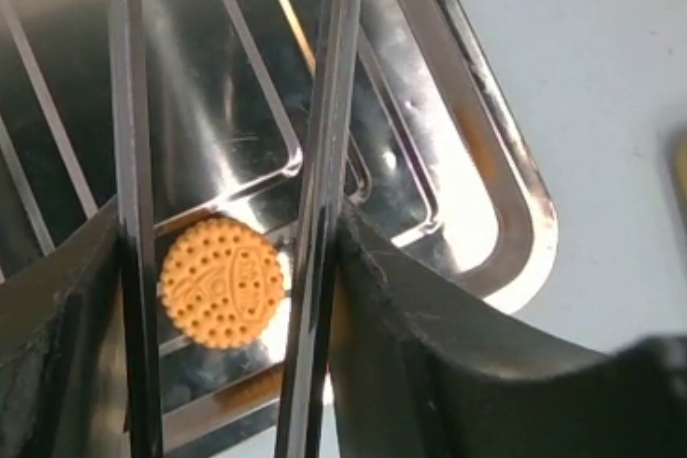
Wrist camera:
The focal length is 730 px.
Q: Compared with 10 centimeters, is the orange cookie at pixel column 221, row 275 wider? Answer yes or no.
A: no
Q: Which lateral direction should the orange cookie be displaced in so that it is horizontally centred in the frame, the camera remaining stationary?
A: right
